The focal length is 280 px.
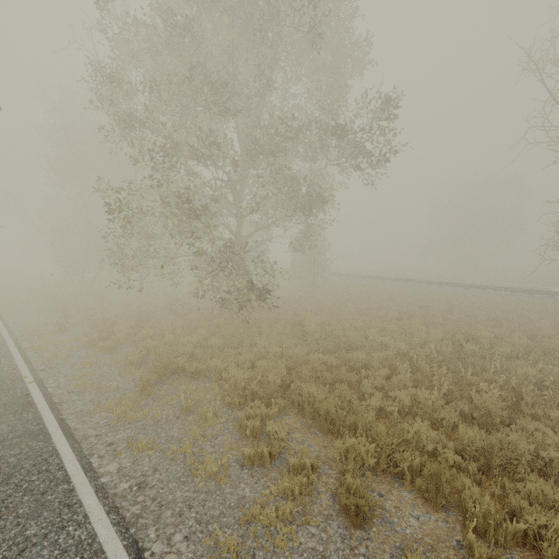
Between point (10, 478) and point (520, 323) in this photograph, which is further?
point (520, 323)

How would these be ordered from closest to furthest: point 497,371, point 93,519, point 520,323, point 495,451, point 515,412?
point 93,519
point 495,451
point 515,412
point 497,371
point 520,323

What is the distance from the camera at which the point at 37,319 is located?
1300cm

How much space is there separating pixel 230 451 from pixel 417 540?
307cm

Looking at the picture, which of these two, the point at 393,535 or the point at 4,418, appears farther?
the point at 4,418

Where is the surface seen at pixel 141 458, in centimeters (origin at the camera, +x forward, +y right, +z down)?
(486, -239, 311)

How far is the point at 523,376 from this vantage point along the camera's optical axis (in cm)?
751

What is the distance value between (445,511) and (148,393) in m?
6.23

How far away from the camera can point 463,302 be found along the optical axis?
17.8m

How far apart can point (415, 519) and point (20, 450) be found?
6.33 metres

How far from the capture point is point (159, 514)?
3850mm

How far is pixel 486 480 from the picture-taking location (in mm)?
4797

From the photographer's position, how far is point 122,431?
18.1 feet

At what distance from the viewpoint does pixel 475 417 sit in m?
6.27

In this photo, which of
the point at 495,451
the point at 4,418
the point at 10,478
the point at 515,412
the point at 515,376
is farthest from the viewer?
the point at 515,376

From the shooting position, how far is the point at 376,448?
479 centimetres

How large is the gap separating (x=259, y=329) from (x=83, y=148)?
64.4 ft

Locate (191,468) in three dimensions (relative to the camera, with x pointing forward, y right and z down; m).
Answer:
(4.66, -1.46, 3.15)

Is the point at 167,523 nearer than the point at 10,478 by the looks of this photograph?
Yes

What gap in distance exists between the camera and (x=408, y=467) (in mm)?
4648

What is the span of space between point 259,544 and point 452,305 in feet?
59.3

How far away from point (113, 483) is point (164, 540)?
53.5 inches

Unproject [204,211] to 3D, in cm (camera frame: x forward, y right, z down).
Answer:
(858, -229, -208)
